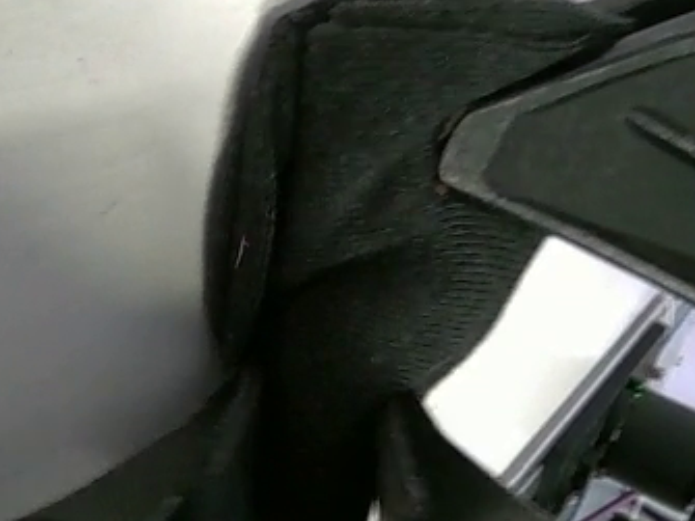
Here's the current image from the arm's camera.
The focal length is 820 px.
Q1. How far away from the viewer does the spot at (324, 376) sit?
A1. 13.4 centimetres

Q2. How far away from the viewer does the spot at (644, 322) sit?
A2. 53.9 centimetres

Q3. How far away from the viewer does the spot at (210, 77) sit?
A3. 12.2 centimetres

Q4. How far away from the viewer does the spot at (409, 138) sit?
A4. 12.7 centimetres

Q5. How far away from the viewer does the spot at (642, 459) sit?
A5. 48.2 centimetres

